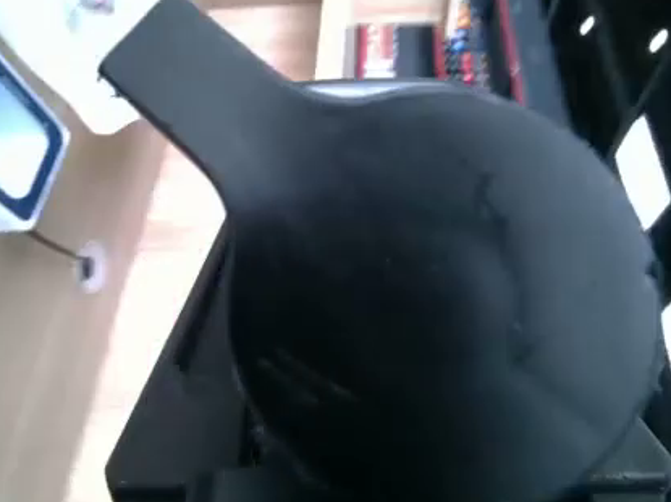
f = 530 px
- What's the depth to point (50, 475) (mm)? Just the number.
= 497
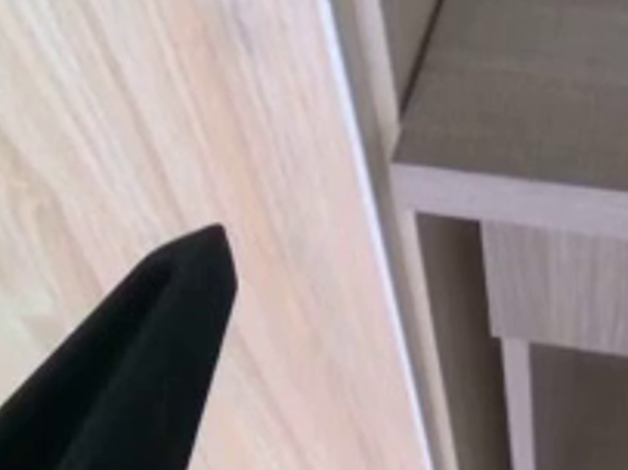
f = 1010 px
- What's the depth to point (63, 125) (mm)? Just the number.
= 434
